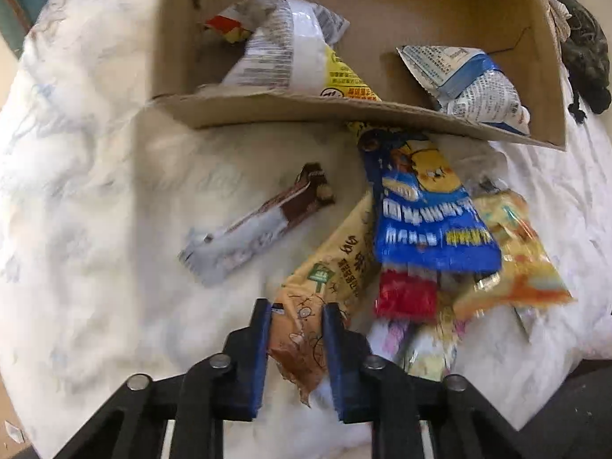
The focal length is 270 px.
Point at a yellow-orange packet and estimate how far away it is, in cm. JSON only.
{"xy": [516, 258], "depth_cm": 11.5}
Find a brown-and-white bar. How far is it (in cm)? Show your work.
Pixel: (259, 227)
Edges: (186, 267), (329, 184)
Apparent span = √((329 - 186)² + (267 - 184)²) = 165 px
Actual span ≈ 9.0 cm
Depth = focal length × actual span / apparent span = 270 × 9.0 / 165 = 14.7 cm
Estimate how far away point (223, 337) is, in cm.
13.6
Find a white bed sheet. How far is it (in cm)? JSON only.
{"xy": [85, 232], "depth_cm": 12.8}
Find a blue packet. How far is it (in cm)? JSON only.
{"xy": [427, 218], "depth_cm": 12.7}
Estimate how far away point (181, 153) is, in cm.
14.9
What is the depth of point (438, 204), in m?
0.131
